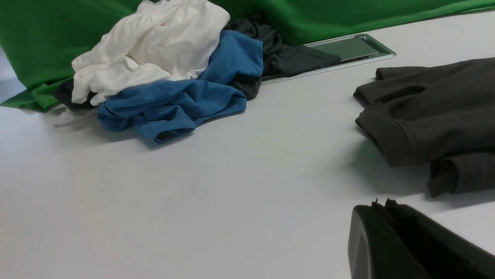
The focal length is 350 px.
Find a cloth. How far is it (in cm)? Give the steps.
Position in the image: (165, 107)
Edge pixels: (134, 128), (261, 54)
Apparent size = √((261 - 134)² + (128 - 54)²) = 147 px
Real size ≈ 21.0 cm
Distance = focal length · real size / apparent size = 350 · 21.0 / 147 = 50.0 cm
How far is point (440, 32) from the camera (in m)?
0.603
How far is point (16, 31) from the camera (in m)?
0.553
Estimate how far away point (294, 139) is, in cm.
40.9
